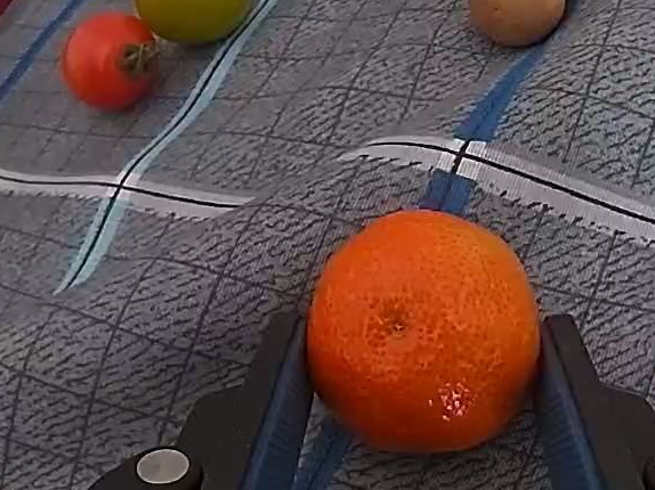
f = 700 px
The red tomato at pixel (107,59) would linger in the frame longest under a pan in which direction, right or left?
[A] right
[B] left
B
To shove the red tomato at pixel (107,59) toward the middle of the image, which side of it do you press on, right or left?
[A] right
[B] left
B
If your eyes travel up the frame, which of the red tomato at pixel (107,59) or the orange at pixel (425,336) is the final one they meet?
[A] the orange
[B] the red tomato
B
